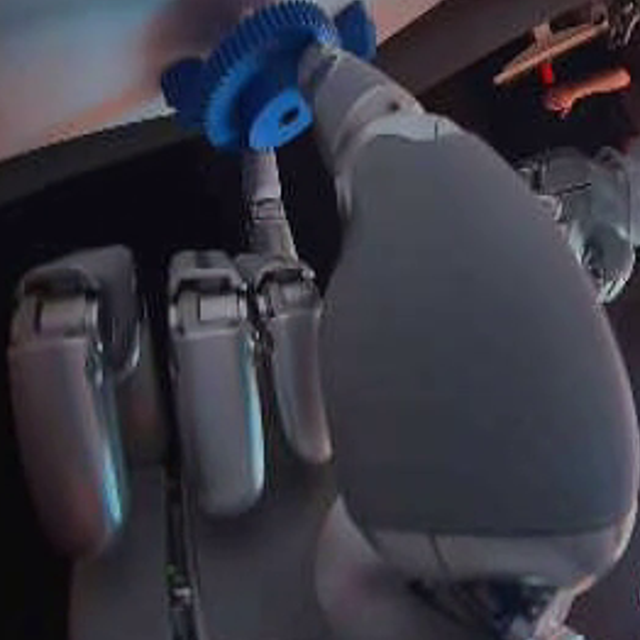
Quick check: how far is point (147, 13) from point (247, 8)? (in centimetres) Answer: 4.3 centimetres
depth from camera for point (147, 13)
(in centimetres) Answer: About 8.0 centimetres from the camera.
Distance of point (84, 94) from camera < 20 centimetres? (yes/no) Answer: Yes.
